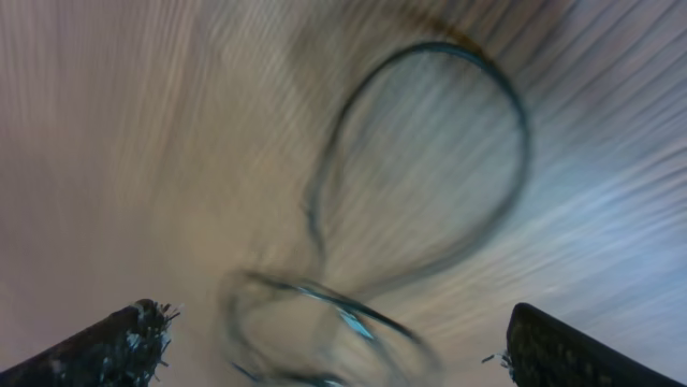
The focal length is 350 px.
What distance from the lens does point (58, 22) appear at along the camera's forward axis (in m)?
0.21

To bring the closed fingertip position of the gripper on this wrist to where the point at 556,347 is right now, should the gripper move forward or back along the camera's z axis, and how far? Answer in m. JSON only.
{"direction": "back", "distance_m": 0.019}

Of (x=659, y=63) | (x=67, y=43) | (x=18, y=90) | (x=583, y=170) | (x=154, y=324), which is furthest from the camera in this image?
(x=18, y=90)

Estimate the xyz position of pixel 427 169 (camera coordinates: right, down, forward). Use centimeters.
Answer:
(5.0, -1.3, 20.1)

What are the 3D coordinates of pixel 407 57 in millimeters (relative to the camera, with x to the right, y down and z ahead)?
(33, -66, 171)

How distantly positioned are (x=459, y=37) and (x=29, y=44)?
267mm

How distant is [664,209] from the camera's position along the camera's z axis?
17.9cm

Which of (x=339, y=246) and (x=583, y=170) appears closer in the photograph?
(x=583, y=170)

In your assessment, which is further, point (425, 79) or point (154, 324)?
point (425, 79)

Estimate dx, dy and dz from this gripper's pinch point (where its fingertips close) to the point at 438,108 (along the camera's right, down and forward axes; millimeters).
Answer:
(51, -78, 86)

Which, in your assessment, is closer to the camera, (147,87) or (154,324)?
(154,324)

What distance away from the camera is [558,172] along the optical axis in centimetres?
18.2

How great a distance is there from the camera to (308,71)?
0.615 feet

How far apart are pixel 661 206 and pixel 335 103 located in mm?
179

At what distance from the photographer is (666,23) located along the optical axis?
0.14 metres

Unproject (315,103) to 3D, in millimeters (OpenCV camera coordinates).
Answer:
(-14, -50, 197)

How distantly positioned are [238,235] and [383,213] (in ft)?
0.39

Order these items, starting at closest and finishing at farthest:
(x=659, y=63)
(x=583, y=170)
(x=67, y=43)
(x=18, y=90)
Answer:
(x=659, y=63), (x=583, y=170), (x=67, y=43), (x=18, y=90)

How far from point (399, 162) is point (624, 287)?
158 millimetres

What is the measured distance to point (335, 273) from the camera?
26.9 centimetres

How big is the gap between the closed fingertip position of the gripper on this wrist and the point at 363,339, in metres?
0.23

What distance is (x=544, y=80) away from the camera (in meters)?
0.16

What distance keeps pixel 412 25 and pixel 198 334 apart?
0.37 metres

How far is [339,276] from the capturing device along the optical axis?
0.883ft

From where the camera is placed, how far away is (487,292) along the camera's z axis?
0.790 ft

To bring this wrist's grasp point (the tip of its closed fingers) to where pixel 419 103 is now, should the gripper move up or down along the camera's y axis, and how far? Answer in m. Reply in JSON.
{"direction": "up", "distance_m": 0.081}

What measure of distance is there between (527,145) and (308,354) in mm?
277
